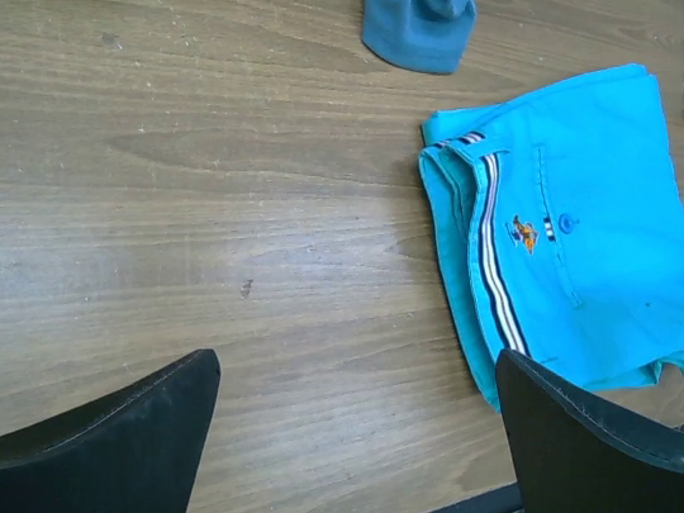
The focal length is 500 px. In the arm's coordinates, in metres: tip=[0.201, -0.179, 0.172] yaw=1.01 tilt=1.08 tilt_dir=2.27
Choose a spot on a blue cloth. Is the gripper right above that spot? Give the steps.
Blue cloth: pixel (419, 29)
Going straight down, the gripper lands at: (230, 362)
Gap right in the picture ~ 0.115 m
Gap up in the picture ~ 0.229 m
Picture right, in the arm's axes = (cos(yaw), sin(yaw)) = (cos(1.01), sin(1.01)) = (0.532, 0.847)
Picture up, in the arm's axes = (-sin(yaw), cos(yaw)) = (-0.847, 0.532)
Move = gap right * picture right + gap up * picture up = 0.115 * (0.532, 0.847) + 0.229 * (-0.847, 0.532) = (-0.133, 0.219) m
Goal = tip + move = (0.201, -0.179) + (-0.133, 0.219) = (0.068, 0.040) m
Length of the move = sqrt((-0.133)**2 + 0.219**2) = 0.256 m
Lined up (within 0.02 m)? 0.256 >= 0.02, so no
